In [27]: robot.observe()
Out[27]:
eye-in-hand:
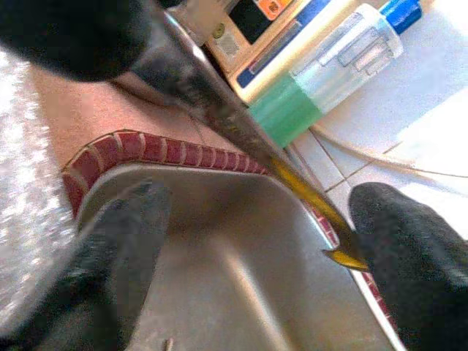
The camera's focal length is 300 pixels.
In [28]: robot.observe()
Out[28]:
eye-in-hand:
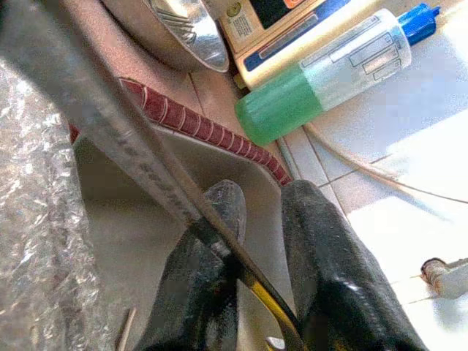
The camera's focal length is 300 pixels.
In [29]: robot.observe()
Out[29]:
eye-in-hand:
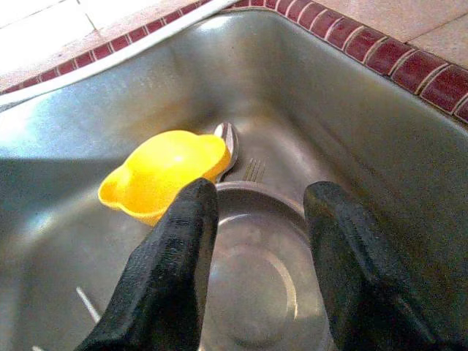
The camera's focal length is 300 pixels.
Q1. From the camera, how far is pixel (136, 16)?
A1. 31.8 centimetres

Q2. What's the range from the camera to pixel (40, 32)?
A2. 31.4 centimetres

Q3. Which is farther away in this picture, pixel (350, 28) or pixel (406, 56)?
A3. pixel (350, 28)

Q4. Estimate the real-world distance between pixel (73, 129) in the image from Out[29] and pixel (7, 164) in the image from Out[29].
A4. 7.6 centimetres

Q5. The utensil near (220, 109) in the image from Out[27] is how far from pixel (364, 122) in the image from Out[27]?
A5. 42.6 centimetres

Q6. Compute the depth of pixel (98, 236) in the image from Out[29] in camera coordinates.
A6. 32.5 centimetres

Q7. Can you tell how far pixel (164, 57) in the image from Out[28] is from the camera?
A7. 20.5 centimetres

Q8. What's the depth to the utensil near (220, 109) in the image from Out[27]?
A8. 5.7 centimetres

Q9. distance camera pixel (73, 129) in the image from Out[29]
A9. 29.8 centimetres

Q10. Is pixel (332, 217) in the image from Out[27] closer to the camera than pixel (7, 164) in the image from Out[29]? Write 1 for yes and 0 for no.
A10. 1

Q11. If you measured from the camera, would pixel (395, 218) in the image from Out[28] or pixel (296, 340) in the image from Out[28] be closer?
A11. pixel (296, 340) in the image from Out[28]

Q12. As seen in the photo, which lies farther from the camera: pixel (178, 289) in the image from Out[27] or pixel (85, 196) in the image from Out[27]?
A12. pixel (178, 289) in the image from Out[27]

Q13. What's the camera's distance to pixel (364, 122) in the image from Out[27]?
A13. 43.1 centimetres

